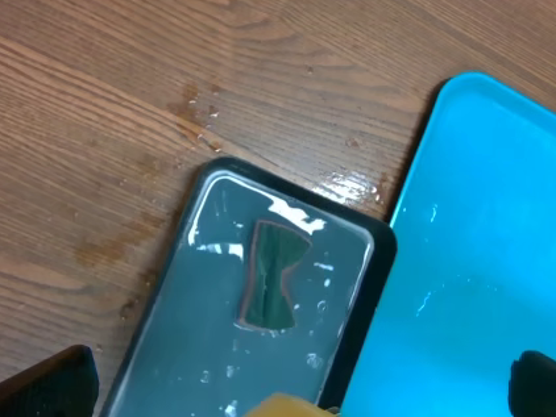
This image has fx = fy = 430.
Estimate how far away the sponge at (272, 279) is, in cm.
38.9
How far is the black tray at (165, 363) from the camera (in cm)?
38.8
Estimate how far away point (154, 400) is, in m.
0.362
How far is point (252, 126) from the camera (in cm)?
39.4
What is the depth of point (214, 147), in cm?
38.5
